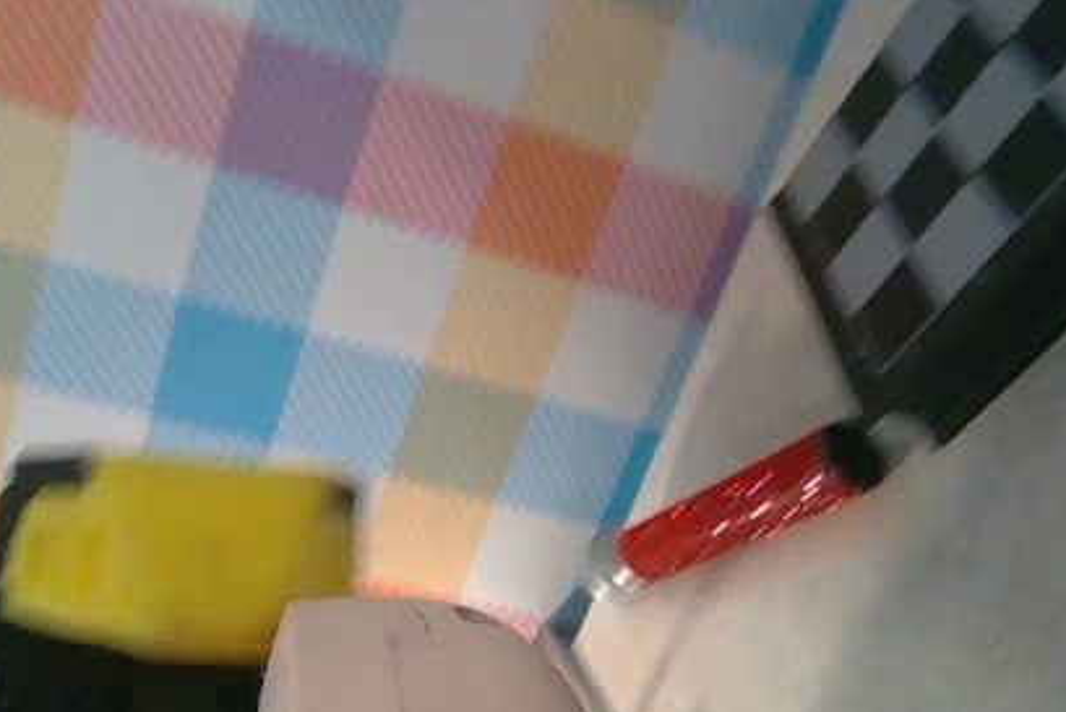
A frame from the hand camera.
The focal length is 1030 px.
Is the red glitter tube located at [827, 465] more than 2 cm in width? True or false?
true

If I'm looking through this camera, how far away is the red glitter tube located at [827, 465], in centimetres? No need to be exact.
48 cm

